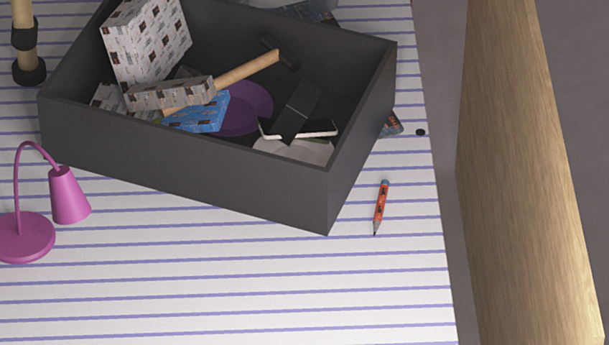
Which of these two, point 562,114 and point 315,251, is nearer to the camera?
point 315,251

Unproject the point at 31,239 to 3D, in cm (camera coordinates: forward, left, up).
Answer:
(379.9, 51.7, -12.7)

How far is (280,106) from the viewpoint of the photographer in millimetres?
4093

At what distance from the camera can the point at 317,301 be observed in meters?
3.713

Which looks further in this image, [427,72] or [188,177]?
[427,72]

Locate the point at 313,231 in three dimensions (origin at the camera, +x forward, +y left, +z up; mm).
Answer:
(3836, -17, -112)

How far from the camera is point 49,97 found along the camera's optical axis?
12.667ft

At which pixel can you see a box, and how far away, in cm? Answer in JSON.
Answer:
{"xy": [170, 93], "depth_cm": 385.0}

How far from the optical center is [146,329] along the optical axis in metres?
3.661

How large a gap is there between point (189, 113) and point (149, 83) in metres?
0.101

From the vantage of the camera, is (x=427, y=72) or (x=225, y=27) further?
(x=427, y=72)

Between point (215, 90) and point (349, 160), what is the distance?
291 millimetres

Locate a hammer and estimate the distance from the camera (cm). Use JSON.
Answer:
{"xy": [252, 67], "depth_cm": 395.5}

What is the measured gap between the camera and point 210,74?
13.659 ft

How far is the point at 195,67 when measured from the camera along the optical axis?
13.707 feet

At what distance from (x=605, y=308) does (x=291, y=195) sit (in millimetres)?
1441

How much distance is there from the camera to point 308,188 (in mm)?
3762

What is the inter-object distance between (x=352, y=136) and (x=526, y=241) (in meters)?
0.488

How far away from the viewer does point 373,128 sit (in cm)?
396.9
